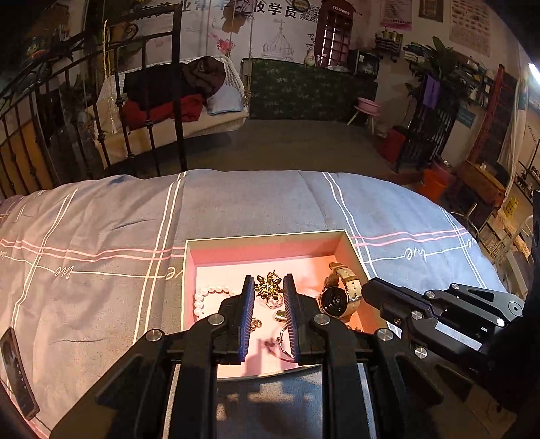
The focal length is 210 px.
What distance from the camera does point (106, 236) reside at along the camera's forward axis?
0.902ft

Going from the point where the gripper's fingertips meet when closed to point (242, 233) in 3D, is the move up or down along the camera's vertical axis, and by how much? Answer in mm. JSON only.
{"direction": "up", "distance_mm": 27}

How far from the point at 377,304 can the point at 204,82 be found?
1602mm

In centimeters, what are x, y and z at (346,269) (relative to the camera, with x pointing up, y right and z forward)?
(-4.6, 8.4, 21.1)

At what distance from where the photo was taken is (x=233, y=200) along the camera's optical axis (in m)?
0.348

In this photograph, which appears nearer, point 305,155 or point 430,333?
point 430,333

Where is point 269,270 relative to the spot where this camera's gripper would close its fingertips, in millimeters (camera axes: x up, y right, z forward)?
(-20, 0, 128)

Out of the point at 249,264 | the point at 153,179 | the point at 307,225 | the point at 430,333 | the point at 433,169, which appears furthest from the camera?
the point at 433,169

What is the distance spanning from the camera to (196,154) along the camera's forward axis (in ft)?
4.895

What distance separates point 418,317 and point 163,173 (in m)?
1.486

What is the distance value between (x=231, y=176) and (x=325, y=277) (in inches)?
10.56

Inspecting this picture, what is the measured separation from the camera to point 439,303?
0.096 meters

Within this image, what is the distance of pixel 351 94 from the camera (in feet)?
7.291

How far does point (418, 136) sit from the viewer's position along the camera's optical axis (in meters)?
1.498

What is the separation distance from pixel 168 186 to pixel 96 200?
18.0 cm

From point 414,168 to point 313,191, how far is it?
1.973 meters

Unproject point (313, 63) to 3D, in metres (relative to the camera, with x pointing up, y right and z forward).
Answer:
(2.176, 0.576, 2.079)

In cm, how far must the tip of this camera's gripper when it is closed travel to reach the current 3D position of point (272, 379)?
12.2

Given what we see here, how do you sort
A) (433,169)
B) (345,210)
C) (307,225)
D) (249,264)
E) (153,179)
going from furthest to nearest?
(433,169)
(153,179)
(345,210)
(307,225)
(249,264)

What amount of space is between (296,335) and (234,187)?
334 mm

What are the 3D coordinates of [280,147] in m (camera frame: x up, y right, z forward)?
(0.678, 0.093, 1.670)

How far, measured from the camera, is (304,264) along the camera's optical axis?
27.0cm

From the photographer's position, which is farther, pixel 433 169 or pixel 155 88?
pixel 433 169

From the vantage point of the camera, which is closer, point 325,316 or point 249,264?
point 325,316

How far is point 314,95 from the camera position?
2105 mm

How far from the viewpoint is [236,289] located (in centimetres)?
23.6

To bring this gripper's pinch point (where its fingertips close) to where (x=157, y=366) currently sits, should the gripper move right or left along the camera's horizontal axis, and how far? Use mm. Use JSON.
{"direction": "left", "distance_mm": 39}
